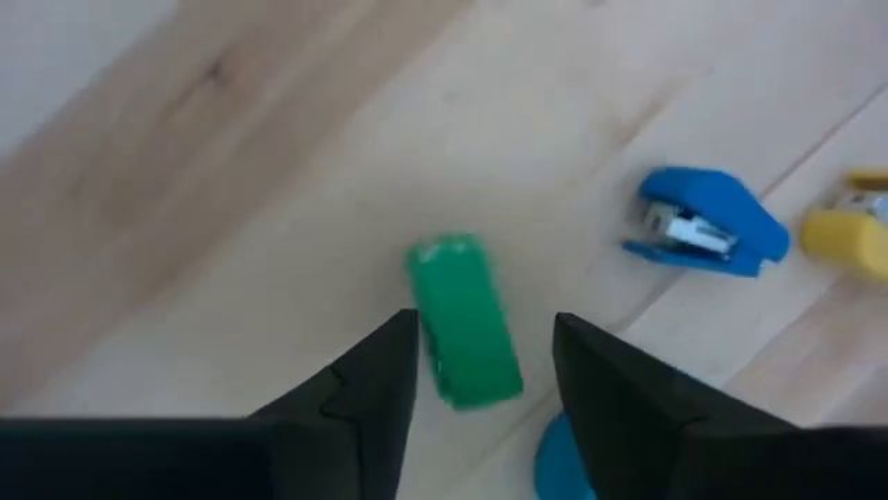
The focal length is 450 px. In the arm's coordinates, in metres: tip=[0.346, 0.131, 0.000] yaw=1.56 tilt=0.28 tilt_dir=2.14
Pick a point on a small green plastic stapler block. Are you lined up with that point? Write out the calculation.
Small green plastic stapler block: pixel (465, 338)
Where the gripper would land: (489, 331)
Offset right in the picture ≈ -0.008 m
Offset up in the picture ≈ 0.001 m
Picture right, in the arm's axes = (cos(yaw), sin(yaw)) = (cos(1.56), sin(1.56)) = (0.011, 1.000)
Picture up, in the arm's axes = (-sin(yaw), cos(yaw)) = (-1.000, 0.011)
Move = offset right × picture right + offset up × picture up = -0.008 × (0.011, 1.000) + 0.001 × (-1.000, 0.011) = (-0.001, -0.008) m
Goal = tip + move = (0.346, 0.131) + (-0.001, -0.008) = (0.345, 0.123) m
Distance to move = √((-0.001)² + (-0.008)²) = 0.008 m
Lined up (within 0.02 m)? 0.008 < 0.02, so yes
